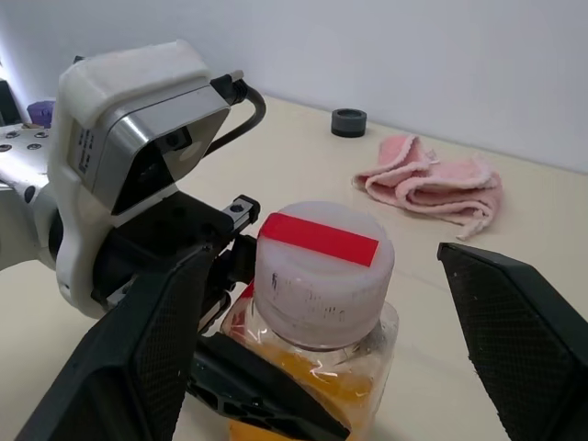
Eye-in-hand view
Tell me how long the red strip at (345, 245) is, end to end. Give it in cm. close to 3 cm
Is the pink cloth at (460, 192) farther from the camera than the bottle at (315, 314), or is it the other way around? The pink cloth, it's more distant.
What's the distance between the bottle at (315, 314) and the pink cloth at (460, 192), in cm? It's about 39 cm.
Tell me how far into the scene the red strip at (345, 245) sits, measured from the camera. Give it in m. 0.11 m.
